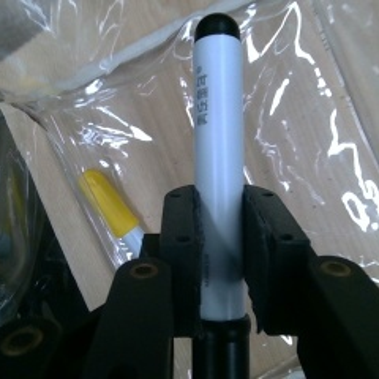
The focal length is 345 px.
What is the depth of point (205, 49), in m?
0.11
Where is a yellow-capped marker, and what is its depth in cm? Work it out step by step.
Position in the image: (109, 205)
Endpoints: (103, 216), (123, 202)
Span in pixels = √((123 − 103)² + (216 − 202)²) = 24 px
Actual span ≈ 1.6 cm
Depth = focal length × actual span / span in pixels = 345 × 1.6 / 24 = 23.0 cm
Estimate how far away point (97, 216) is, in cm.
22.8
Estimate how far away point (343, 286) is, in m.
0.07
